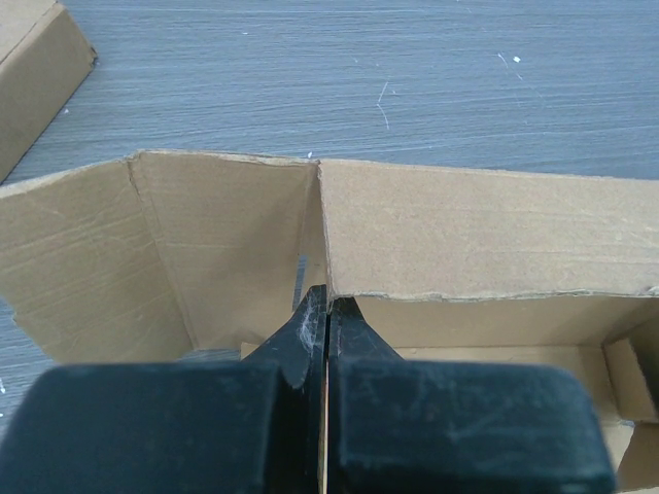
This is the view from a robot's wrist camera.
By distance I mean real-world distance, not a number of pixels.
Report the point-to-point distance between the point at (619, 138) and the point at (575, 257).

15.2 inches

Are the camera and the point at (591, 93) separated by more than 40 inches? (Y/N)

N

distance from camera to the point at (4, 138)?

11.2 inches

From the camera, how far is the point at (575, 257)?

4.9 inches

